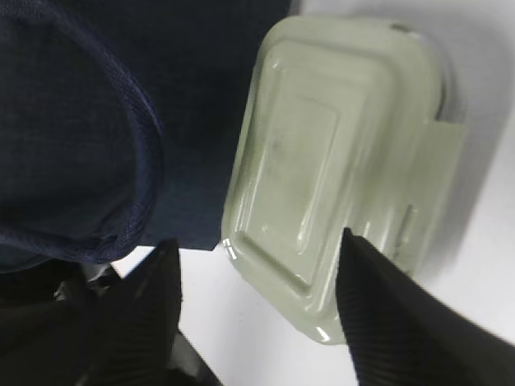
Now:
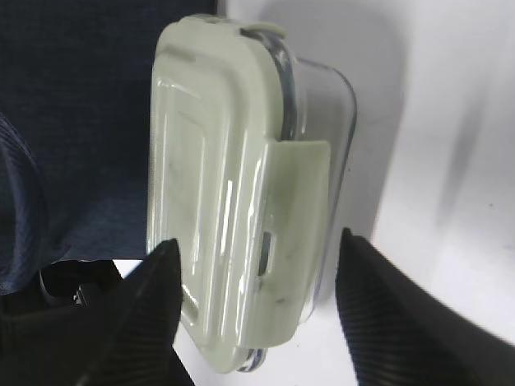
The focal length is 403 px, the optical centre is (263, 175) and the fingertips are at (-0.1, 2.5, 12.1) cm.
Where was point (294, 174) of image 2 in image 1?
[440, 152]
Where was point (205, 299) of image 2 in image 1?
[322, 273]
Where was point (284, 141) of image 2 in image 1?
[439, 121]
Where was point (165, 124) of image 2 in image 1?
[275, 106]
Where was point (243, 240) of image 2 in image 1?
[382, 213]
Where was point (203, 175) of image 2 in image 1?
[332, 153]
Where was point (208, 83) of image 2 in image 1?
[352, 68]
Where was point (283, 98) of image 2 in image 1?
[441, 83]
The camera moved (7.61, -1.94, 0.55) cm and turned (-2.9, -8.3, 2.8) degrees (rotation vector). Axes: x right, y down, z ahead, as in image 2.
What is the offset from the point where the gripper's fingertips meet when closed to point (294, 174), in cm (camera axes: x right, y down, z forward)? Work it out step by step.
Same point in image 1: (440, 152)
Lens distortion: small
With the camera's turn undone = (440, 152) rotated by (2.9, 8.3, -2.8) degrees = (514, 118)
Shift in x = 514 - 294 = 220 px
Pixels from centre = 514 - 263 = 251 px
Depth = (focal length · move right - pixels from centre · move ahead) / shift = (403 · 7.61 - 251 · 0.55) / 220 = (3066.83 - 138.05) / 220 = 2928.78 / 220 = 13.3 cm
Right of the camera = (x - centre x) · depth / focal length = (294 - 263) · 13.3 / 403 = 1.0 cm
Down from the camera = (y - centre y) · depth / focal length = (174 - 175) · 13.3 / 403 = 0.0 cm
Offset = (right, down, depth) - fingertips = (1.0, 0.0, 13.3) - (-0.1, 2.5, 12.1) = (1.1, -2.5, 1.2) cm
Is that point where the fingertips would close? no
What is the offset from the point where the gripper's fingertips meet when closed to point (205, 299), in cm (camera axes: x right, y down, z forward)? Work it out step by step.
Same point in image 1: (322, 273)
Lens distortion: small
With the camera's turn undone = (322, 273) rotated by (2.9, 8.3, -2.8) degrees = (387, 250)
Shift in x = 387 - 205 = 182 px
Pixels from centre = 387 - 263 = 124 px
Depth = (focal length · move right - pixels from centre · move ahead) / shift = (403 · 7.61 - 124 · 0.55) / 182 = (3066.83 - 68.2) / 182 = 2998.63 / 182 = 16.5 cm
Right of the camera = (x - centre x) · depth / focal length = (205 - 263) · 16.5 / 403 = -2.4 cm
Down from the camera = (y - centre y) · depth / focal length = (299 - 175) · 16.5 / 403 = 5.1 cm
Offset = (right, down, depth) - fingertips = (-2.4, 5.1, 16.5) - (-0.1, 2.5, 12.1) = (-2.3, 2.6, 4.4) cm
Is that point where the fingertips would close? no
